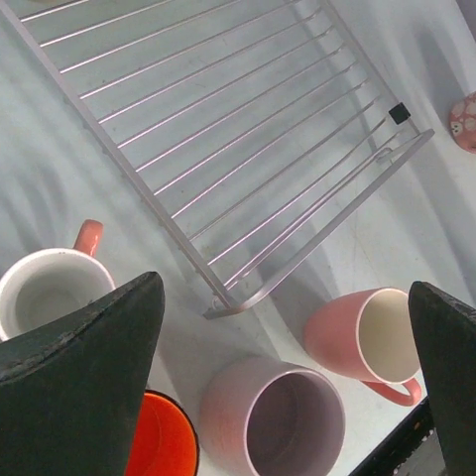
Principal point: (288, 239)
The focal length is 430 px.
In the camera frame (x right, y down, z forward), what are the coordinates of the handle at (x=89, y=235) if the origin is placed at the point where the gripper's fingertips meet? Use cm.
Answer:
(-13.6, -2.1, 14.3)
